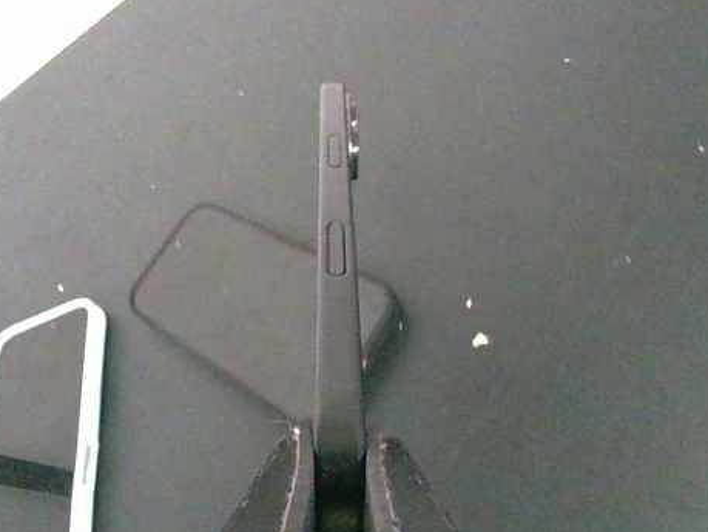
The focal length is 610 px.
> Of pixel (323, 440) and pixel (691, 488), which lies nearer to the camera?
pixel (323, 440)
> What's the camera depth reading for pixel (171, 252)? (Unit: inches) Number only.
13.4
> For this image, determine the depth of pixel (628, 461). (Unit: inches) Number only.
8.3
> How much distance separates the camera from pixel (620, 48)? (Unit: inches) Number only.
11.7
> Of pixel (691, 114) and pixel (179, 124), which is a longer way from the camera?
pixel (179, 124)
